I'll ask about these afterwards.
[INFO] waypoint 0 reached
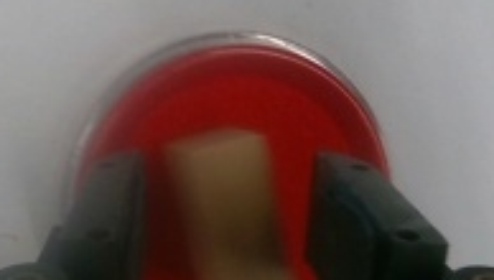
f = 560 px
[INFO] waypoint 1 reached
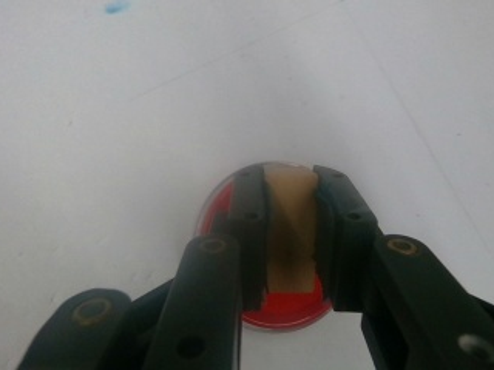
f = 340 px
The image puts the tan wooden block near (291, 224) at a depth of 10.1 cm.
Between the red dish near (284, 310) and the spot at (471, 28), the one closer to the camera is the red dish near (284, 310).
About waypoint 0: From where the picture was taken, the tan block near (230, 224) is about 9.9 cm away.
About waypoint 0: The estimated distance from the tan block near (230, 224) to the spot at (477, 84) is 9.8 cm.
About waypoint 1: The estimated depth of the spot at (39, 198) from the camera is 15.5 cm.
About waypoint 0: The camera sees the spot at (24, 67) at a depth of 12.1 cm.
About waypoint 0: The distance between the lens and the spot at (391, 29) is 15.2 cm.
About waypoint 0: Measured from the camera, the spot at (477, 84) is 16.3 cm away.
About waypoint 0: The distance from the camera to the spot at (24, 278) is 6.8 cm.
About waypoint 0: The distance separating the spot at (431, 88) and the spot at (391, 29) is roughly 2.1 cm.
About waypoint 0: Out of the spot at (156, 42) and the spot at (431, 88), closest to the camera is the spot at (156, 42).
